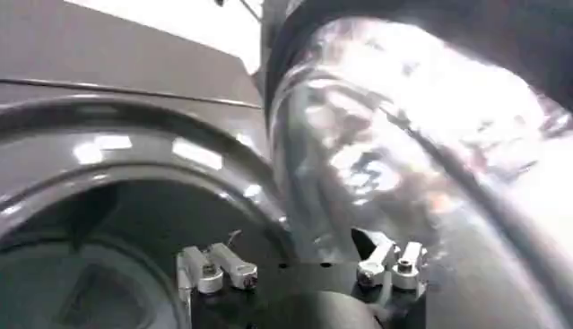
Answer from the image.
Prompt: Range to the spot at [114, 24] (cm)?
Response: I'd estimate 40.5 centimetres.

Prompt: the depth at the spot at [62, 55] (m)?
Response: Approximately 0.331 metres.

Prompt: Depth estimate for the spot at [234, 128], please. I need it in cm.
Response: Looks like 47.9 centimetres.

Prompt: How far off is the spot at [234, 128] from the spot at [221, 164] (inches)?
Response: About 2.7 inches, straight-line.

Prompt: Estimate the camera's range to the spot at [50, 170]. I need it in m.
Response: That's 0.297 metres.

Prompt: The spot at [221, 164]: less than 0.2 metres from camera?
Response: No.

